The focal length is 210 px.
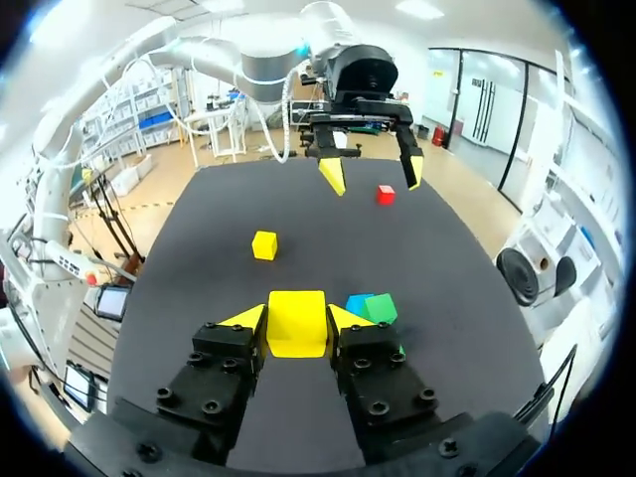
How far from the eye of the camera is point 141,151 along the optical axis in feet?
10.413

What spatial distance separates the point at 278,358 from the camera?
208 millimetres

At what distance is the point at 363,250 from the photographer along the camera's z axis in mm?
334

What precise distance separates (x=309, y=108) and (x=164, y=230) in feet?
11.586

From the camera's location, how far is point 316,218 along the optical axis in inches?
15.65

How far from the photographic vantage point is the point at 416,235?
0.362 metres

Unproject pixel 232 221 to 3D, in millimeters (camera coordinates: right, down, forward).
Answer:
(-138, -19, 389)

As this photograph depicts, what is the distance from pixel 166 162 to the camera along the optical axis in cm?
263.1

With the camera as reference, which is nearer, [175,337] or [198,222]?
[175,337]

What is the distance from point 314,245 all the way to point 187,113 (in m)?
4.385

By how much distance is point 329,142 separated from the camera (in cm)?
21.2

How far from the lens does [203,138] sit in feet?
11.138

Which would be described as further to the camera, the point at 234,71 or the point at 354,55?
the point at 234,71

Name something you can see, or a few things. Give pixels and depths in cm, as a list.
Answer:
- yellow cube (297, 324): 9.2 cm
- green cube (381, 308): 19.3 cm

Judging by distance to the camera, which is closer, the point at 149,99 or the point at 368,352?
the point at 368,352

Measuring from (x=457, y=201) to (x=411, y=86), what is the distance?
3.251 meters

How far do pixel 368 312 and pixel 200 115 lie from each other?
223.7cm

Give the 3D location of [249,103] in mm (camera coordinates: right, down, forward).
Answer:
(-1001, -2355, 3291)
